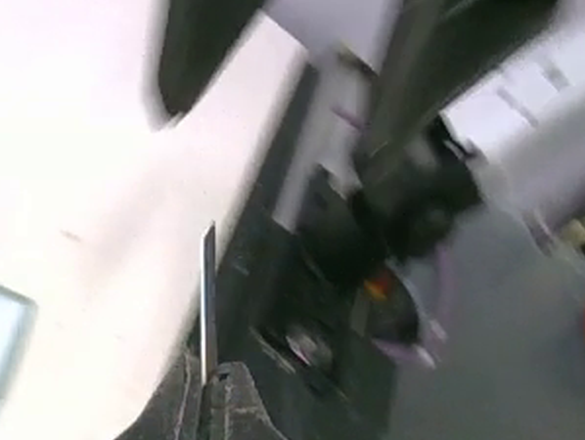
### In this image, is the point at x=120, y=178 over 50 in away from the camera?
No.

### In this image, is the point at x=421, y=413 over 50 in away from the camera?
No.

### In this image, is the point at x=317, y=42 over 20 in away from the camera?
Yes.

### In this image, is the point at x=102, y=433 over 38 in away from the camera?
No.

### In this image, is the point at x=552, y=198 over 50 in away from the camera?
No.

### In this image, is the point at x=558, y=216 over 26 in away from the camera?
Yes.

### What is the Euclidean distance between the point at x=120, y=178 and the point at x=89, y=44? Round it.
The 3D distance between the point at x=120, y=178 and the point at x=89, y=44 comes to 5 in.

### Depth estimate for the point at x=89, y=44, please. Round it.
The camera is separated from the point at x=89, y=44 by 22 in.

